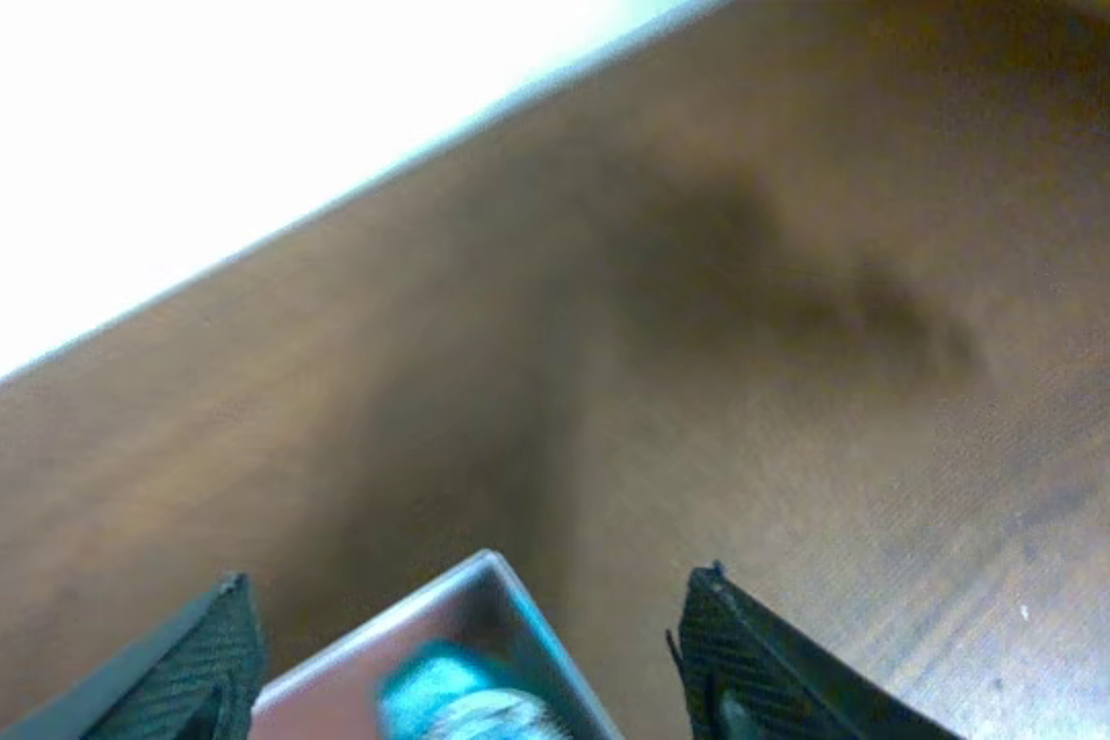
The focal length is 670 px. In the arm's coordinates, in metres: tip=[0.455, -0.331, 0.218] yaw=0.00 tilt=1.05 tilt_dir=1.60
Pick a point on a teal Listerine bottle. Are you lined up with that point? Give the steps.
Teal Listerine bottle: pixel (453, 697)
Where the gripper would land if lowered vertically: (484, 695)
Offset right in the picture ≈ -0.008 m
Offset up in the picture ≈ 0.000 m
Picture right, in the arm's axes = (cos(yaw), sin(yaw)) = (cos(0.00), sin(0.00)) = (1.000, 0.000)
Picture up, in the arm's axes = (-sin(yaw), cos(yaw)) = (0.000, 1.000)
Move = offset right × picture right + offset up × picture up = -0.008 × (1.000, 0.000) + 0.000 × (0.000, 1.000) = (-0.008, 0.000) m
Goal = tip + move = (0.455, -0.331) + (-0.008, 0.000) = (0.447, -0.331) m
Distance to move = √((-0.008)² + 0.000²) = 0.008 m
Lined up (within 0.02 m)? 0.008 < 0.02, so yes
